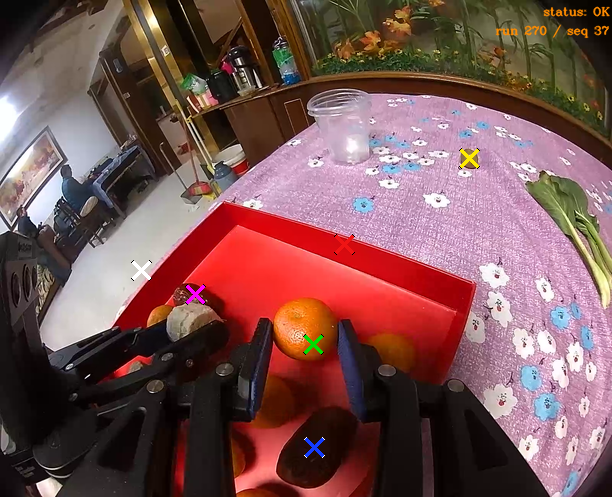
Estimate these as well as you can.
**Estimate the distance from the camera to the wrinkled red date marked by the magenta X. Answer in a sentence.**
From the lens, the wrinkled red date marked by the magenta X is about 0.173 m away.

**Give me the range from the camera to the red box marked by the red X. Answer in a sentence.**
The range from the camera to the red box marked by the red X is 0.156 m.

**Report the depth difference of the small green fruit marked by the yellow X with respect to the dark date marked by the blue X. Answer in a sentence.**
Relative to the dark date marked by the blue X, the small green fruit marked by the yellow X is further back by 0.117 m.

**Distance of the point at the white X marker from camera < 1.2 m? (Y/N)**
N

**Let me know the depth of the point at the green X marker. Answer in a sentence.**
From the viewpoint of this photo, the point at the green X marker is 0.105 m away.

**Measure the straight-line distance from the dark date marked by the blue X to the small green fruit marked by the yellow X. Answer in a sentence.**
The direct distance between the dark date marked by the blue X and the small green fruit marked by the yellow X works out to 0.306 m.

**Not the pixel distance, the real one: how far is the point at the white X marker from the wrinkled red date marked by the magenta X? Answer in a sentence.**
A string stretched from the point at the white X marker to the wrinkled red date marked by the magenta X would measure 1.934 m.

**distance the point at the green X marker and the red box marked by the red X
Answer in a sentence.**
A string stretched from the point at the green X marker to the red box marked by the red X would measure 0.076 m.

